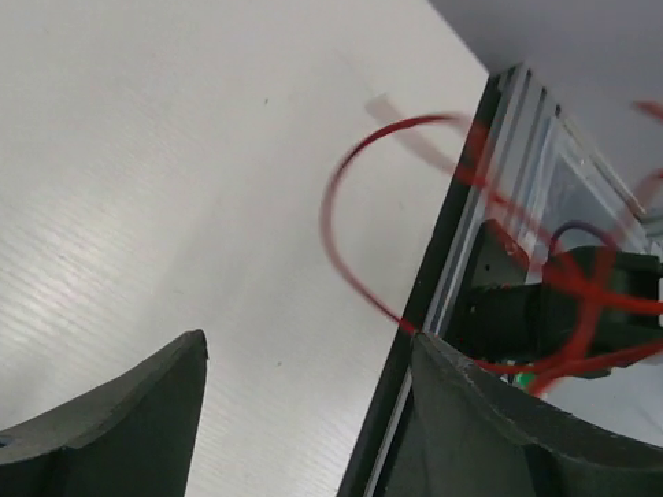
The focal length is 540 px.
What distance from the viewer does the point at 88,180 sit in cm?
30.3

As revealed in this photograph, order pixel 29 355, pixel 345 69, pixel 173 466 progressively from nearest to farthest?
1. pixel 173 466
2. pixel 29 355
3. pixel 345 69

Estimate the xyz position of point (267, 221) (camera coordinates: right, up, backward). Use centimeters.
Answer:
(-4.4, 1.8, -37.0)

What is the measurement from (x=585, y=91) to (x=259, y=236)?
1.455 feet

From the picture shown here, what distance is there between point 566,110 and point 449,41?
0.19 metres

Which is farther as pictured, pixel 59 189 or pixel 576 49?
pixel 576 49

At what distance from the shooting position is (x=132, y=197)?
31.6 centimetres

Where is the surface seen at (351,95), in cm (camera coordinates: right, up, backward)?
(1.6, 12.3, -44.2)

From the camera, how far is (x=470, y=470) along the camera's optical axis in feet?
0.31

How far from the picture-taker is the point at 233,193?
0.36 metres

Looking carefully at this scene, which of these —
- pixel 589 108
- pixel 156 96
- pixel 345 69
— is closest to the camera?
pixel 156 96

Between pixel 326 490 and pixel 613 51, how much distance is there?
0.51 metres

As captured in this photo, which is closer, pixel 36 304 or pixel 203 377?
pixel 203 377

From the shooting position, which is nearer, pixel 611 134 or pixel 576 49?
pixel 576 49

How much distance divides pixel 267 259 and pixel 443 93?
0.852 feet

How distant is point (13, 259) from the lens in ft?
0.89

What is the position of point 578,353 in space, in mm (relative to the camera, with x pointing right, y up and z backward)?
(166, -71, -362)

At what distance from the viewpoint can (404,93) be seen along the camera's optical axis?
0.48m

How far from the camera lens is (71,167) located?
0.30 meters

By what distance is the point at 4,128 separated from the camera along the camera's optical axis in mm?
282

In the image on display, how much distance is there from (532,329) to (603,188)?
344 mm

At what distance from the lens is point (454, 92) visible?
20.70 inches

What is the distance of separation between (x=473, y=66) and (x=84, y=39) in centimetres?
37.8
